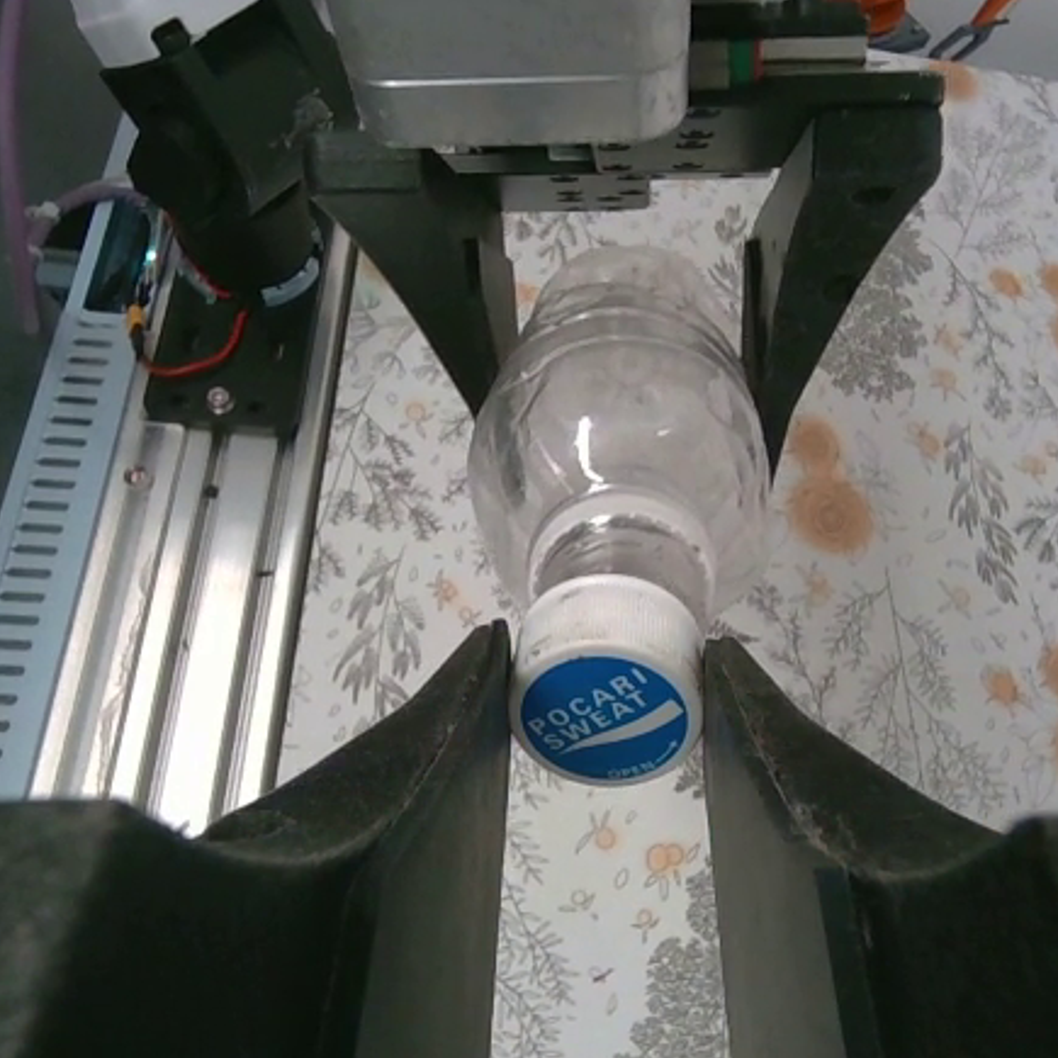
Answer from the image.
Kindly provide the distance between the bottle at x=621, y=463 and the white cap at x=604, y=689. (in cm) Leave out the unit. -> 5
